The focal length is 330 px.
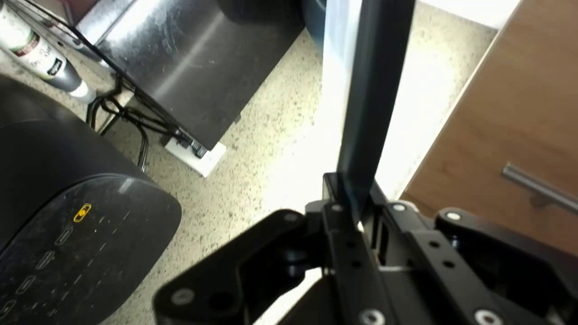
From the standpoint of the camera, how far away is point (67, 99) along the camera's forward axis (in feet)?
2.040

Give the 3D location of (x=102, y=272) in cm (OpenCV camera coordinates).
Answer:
(-27.1, 15.8, 47.5)

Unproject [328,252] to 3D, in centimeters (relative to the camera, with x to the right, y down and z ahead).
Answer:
(1.1, 2.7, 10.1)

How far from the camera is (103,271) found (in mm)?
478

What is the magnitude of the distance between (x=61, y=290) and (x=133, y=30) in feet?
1.122

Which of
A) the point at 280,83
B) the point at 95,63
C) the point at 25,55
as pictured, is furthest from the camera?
the point at 280,83

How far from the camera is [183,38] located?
40.7cm

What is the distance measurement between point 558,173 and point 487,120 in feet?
0.220

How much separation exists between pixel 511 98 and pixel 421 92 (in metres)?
0.365

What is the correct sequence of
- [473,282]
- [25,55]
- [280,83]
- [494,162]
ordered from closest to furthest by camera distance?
[473,282] < [494,162] < [25,55] < [280,83]

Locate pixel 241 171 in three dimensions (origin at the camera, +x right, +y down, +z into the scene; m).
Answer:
(-0.097, 0.016, 0.645)

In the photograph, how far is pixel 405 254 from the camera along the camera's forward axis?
0.103 meters

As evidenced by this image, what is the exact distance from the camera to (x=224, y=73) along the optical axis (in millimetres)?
504

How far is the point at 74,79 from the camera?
581mm

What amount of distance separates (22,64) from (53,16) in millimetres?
273

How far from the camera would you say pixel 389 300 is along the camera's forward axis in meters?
0.075

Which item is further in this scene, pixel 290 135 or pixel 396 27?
pixel 290 135

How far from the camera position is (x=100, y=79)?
2.179ft

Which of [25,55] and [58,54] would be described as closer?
[25,55]

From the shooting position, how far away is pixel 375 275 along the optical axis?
8.4cm

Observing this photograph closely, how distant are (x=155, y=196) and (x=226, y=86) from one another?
200 mm

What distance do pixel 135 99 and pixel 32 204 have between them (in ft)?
1.309

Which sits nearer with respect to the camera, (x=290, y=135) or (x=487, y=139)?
(x=487, y=139)
